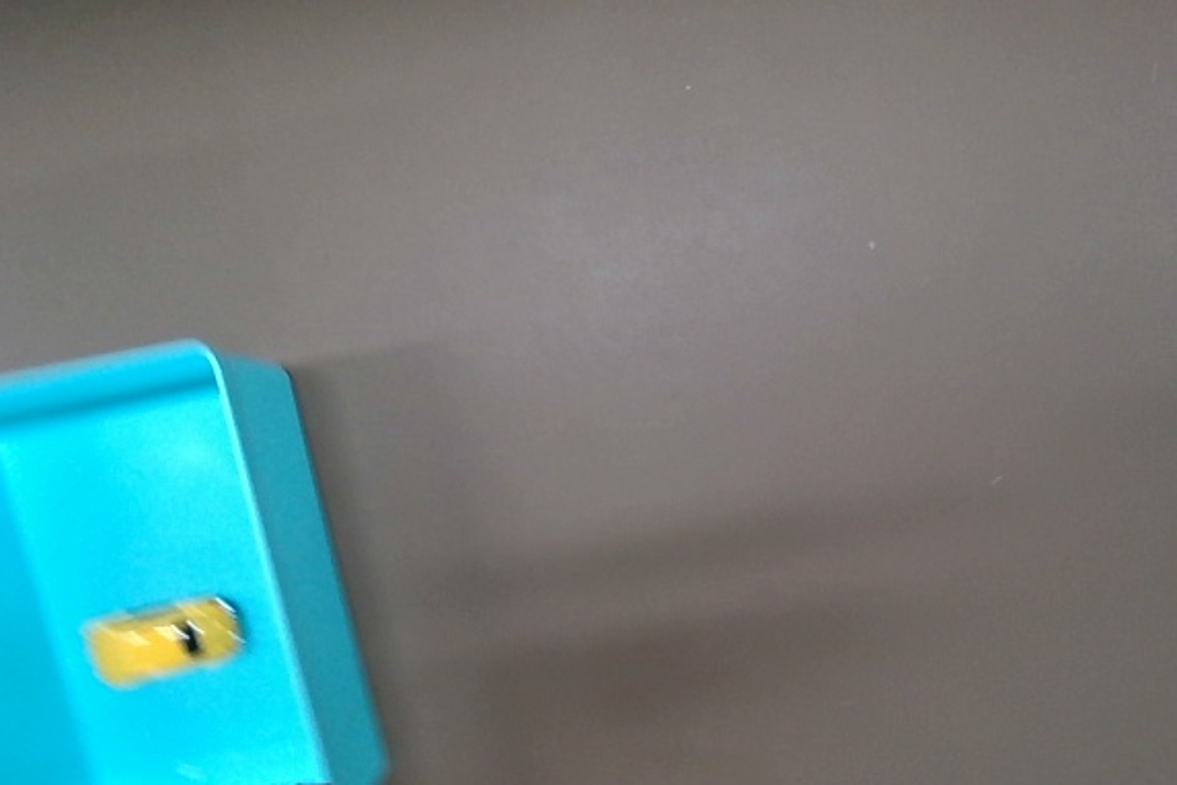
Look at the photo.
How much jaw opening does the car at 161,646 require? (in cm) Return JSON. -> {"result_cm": 4.8}
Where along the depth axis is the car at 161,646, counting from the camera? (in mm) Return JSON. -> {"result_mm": 542}
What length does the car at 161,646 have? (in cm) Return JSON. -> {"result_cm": 10.0}
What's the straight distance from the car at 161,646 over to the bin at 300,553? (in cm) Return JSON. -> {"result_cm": 13.9}
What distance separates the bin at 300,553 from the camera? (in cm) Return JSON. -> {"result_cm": 50.0}
